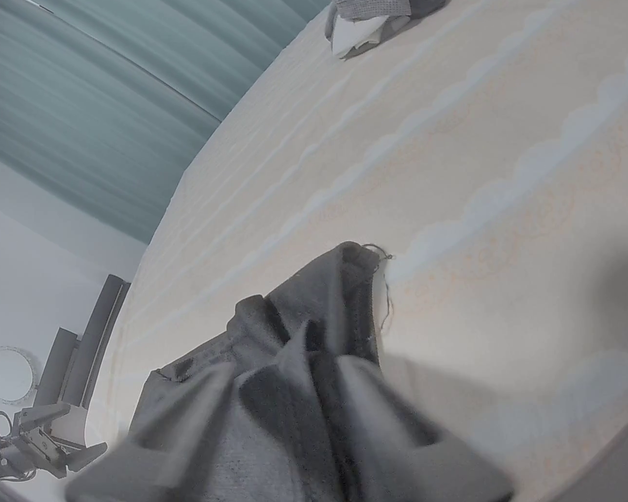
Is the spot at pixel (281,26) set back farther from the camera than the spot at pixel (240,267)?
Yes.

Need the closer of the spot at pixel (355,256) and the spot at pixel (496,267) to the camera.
spot at pixel (496,267)

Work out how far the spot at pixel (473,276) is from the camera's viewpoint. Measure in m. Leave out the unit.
0.09

